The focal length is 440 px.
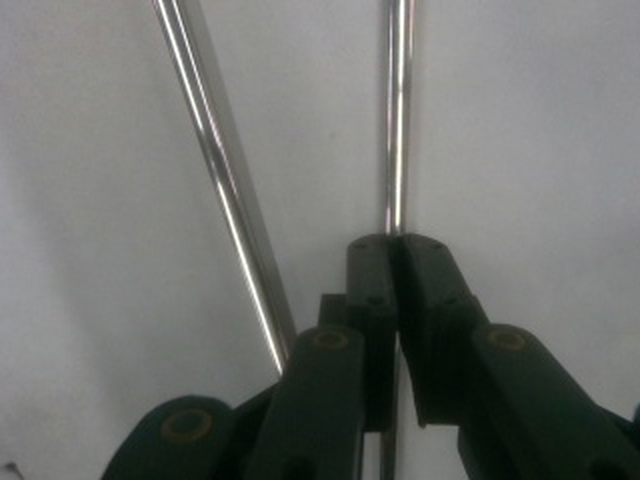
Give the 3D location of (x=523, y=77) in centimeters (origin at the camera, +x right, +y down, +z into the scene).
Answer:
(4.8, -3.9, 9.9)

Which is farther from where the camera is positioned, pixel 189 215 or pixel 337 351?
pixel 189 215

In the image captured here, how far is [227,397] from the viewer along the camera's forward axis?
0.388 feet

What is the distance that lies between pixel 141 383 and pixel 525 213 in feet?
0.357

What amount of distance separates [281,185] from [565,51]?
0.074m

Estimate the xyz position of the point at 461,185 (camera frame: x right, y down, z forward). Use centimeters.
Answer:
(3.5, -1.3, 10.4)

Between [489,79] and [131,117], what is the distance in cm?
8.6

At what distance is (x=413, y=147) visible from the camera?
0.340 feet

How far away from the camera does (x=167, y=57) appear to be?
10.4 cm

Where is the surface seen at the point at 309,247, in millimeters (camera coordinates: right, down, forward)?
(-2, 2, 110)

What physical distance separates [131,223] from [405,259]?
0.226 feet

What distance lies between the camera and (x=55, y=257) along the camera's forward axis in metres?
0.115

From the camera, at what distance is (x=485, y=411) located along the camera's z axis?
5.9 centimetres

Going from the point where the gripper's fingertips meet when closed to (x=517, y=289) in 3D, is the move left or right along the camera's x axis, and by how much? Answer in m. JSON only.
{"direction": "right", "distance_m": 0.032}

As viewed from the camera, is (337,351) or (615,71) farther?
(615,71)

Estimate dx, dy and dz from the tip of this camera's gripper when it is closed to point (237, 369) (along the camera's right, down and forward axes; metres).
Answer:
(-0.040, 0.027, 0.005)

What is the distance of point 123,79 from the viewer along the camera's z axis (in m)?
0.106

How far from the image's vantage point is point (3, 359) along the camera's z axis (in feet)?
0.394

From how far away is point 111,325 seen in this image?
0.117m

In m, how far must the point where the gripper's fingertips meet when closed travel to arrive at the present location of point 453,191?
0.025

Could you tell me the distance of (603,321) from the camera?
0.352 feet

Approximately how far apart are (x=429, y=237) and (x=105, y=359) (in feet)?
0.295

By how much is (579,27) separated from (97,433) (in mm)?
160

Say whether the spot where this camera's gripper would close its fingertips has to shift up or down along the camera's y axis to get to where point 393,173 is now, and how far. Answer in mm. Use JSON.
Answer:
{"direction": "up", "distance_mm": 23}
